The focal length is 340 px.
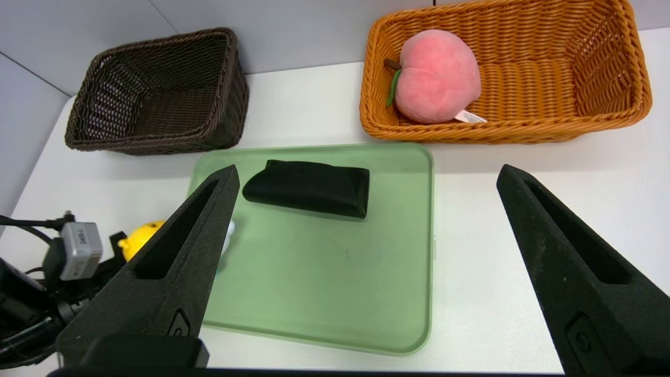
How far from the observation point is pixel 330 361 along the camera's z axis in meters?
0.40

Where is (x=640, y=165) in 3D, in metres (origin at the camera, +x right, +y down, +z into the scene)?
(0.353, -0.029, 0.391)

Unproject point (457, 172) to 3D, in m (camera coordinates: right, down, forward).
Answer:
(0.159, -0.024, 0.449)

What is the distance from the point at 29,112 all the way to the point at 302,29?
0.62 m

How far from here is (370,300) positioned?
414 millimetres

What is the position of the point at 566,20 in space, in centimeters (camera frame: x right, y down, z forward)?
(28.7, -21.3, 42.1)

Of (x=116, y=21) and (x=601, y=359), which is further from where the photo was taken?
(x=116, y=21)

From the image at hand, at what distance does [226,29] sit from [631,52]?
518 millimetres

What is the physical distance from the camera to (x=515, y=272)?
38.3cm

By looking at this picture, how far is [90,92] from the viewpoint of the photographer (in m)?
0.58

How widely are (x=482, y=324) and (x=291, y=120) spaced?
1.312 feet

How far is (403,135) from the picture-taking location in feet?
1.29

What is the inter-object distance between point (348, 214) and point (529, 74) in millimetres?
311

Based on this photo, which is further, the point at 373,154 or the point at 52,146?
the point at 52,146

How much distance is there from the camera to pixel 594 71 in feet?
1.32

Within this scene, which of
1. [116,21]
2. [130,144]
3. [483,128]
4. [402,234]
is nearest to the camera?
[483,128]

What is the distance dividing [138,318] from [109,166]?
27.68 inches

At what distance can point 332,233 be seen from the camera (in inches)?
18.15

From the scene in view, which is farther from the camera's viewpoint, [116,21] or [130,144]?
[116,21]

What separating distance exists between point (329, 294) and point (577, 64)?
1.425ft

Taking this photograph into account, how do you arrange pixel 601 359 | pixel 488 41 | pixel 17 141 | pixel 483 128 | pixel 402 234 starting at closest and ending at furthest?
1. pixel 601 359
2. pixel 483 128
3. pixel 402 234
4. pixel 488 41
5. pixel 17 141

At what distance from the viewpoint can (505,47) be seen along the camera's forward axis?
46.2 centimetres

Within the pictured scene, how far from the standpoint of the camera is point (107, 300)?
6.7 centimetres
